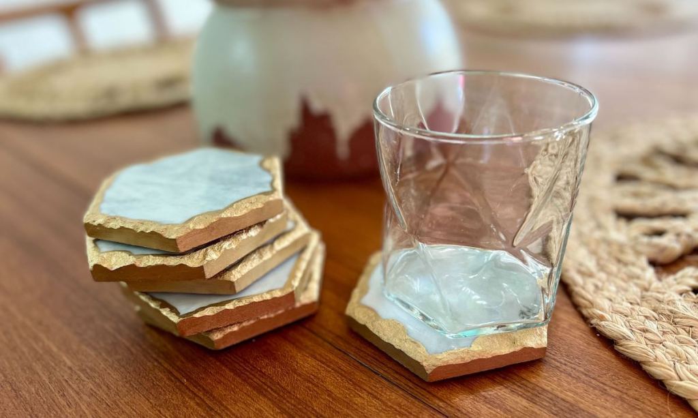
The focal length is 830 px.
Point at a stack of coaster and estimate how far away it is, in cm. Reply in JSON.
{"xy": [206, 246], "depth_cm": 34.7}
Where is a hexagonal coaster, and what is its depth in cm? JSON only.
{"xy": [429, 340], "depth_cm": 34.2}
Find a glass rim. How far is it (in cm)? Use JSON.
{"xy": [489, 137], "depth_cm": 30.7}
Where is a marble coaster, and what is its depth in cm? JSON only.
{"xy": [187, 262], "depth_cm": 33.8}
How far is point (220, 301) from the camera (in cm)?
35.2
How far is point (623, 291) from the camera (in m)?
0.370
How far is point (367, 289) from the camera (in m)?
0.379
